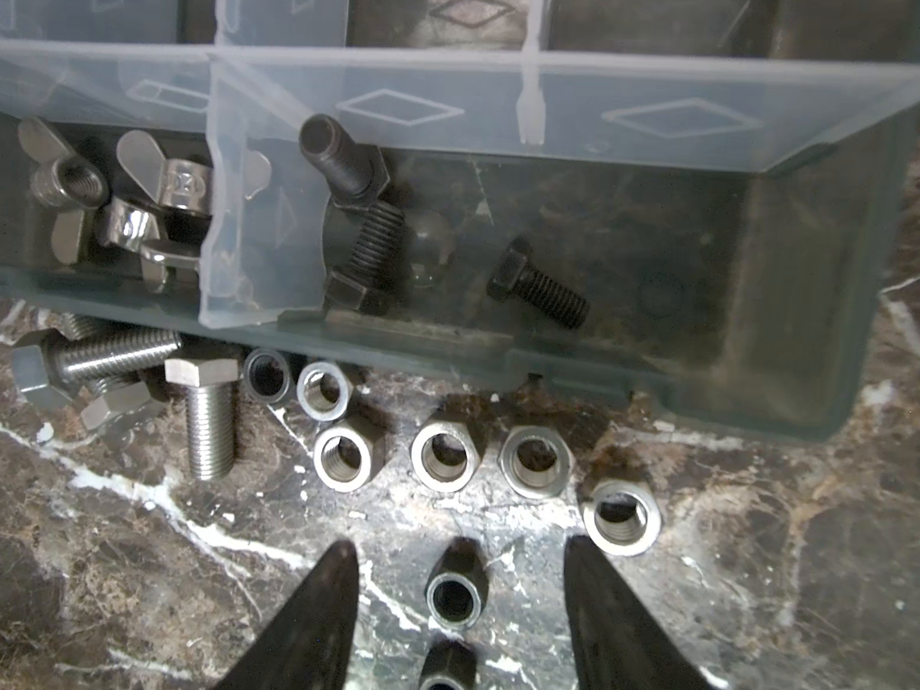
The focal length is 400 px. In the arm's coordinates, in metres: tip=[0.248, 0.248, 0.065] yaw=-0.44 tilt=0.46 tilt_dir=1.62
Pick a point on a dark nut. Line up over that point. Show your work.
Dark nut: pixel (452, 594)
Spot straight below the gripper: (492, 468)
Gap right in the picture ≈ -0.015 m
Gap up in the picture ≈ -0.043 m
Picture right, in the arm's axes = (cos(yaw), sin(yaw)) = (cos(-0.44), sin(-0.44)) = (0.905, -0.426)
Picture up, in the arm's axes = (-sin(yaw), cos(yaw)) = (0.426, 0.905)
Move = gap right × picture right + gap up × picture up = -0.015 × (0.905, -0.426) + (-0.043) × (0.426, 0.905) = (-0.032, -0.033) m
Target = tip + move = (0.248, 0.248) + (-0.032, -0.033) = (0.216, 0.215) m
Length of the move = √((-0.032)² + (-0.033)²) = 0.046 m
Already lined up (within 0.02 m)? 0.046 ≥ 0.02, so no
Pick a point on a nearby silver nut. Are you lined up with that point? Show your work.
Nearby silver nut: pixel (619, 515)
Spot straight below the gripper: (492, 468)
Gap right in the picture ≈ 0.045 m
Gap up in the picture ≈ -0.012 m
Picture right, in the arm's axes = (cos(yaw), sin(yaw)) = (cos(-0.44), sin(-0.44)) = (0.905, -0.426)
Picture up, in the arm's axes = (-sin(yaw), cos(yaw)) = (0.426, 0.905)
Move = gap right × picture right + gap up × picture up = 0.045 × (0.905, -0.426) + (-0.012) × (0.426, 0.905) = (0.036, -0.030) m
Target = tip + move = (0.248, 0.248) + (0.036, -0.030) = (0.284, 0.218) m
Length of the move = √(0.036² + (-0.030)²) = 0.047 m
Lined up (within 0.02 m)? 0.047 ≥ 0.02, so no
